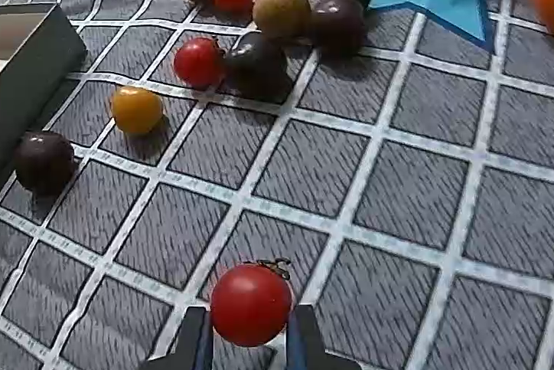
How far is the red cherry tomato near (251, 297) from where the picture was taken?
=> 0.117 meters
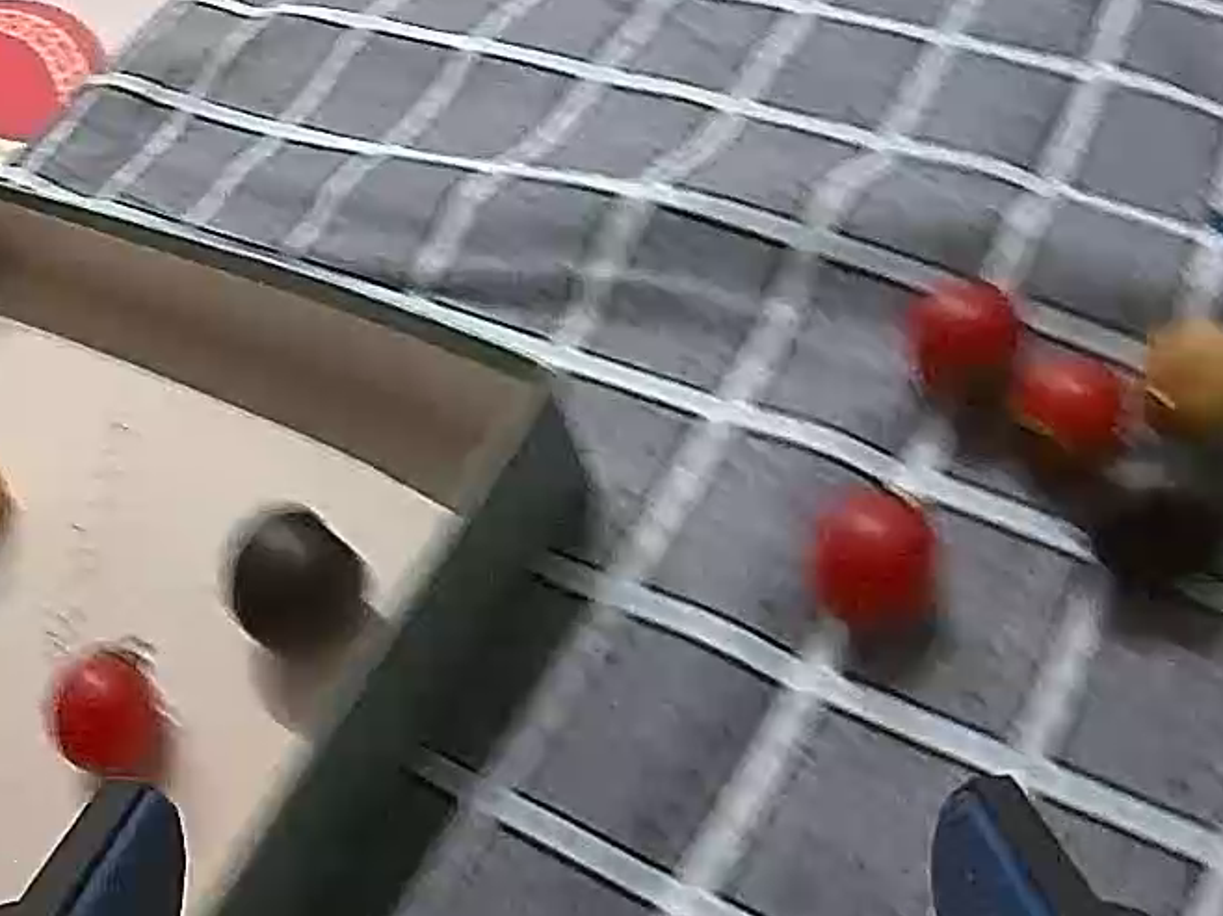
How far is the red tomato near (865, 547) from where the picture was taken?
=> 0.181 meters
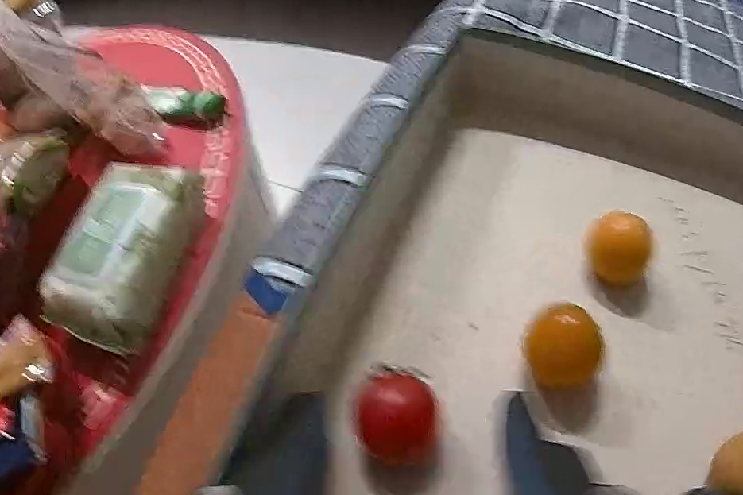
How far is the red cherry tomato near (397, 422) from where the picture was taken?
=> 0.111 meters
